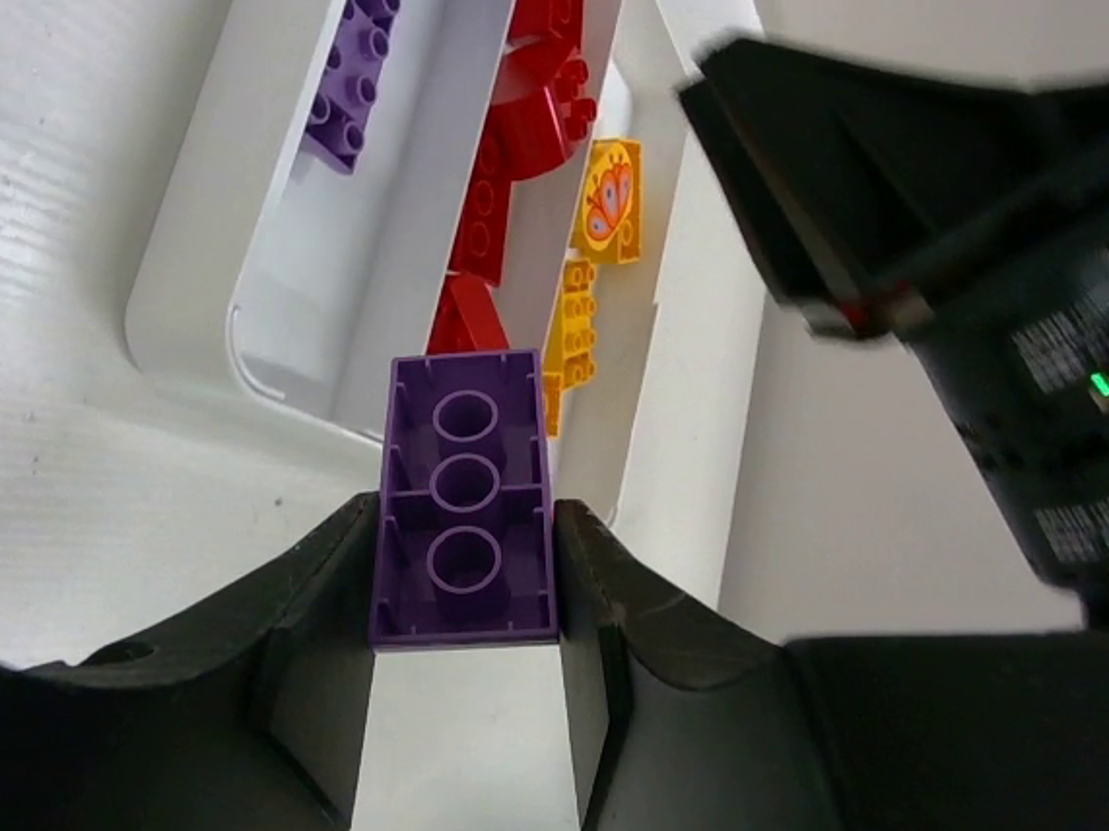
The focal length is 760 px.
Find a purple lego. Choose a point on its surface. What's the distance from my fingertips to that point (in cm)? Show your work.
Where the fingertips would meet: at (481, 513), depth ≈ 14.9 cm
Purple lego: at (465, 564), depth ≈ 13.9 cm
Forward = object depth - fingertip depth = 13.9 - 14.9 = -1.0 cm
Right of the fingertips ≈ -0.3 cm
Down from the fingertips ≈ 0.8 cm
Straight-line distance = √(forward² + right² + down²) = √((-1.0)² + (-0.3)² + 0.8²) = 1.3 cm
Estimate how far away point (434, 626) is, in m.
0.133
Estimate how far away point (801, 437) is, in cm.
82.3
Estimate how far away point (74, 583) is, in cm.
19.7
